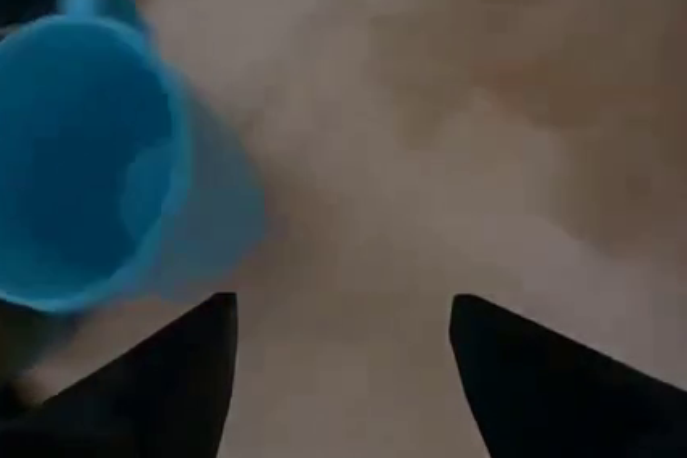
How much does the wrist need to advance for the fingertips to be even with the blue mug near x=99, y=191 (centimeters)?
12.4 centimetres.
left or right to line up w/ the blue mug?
Left.
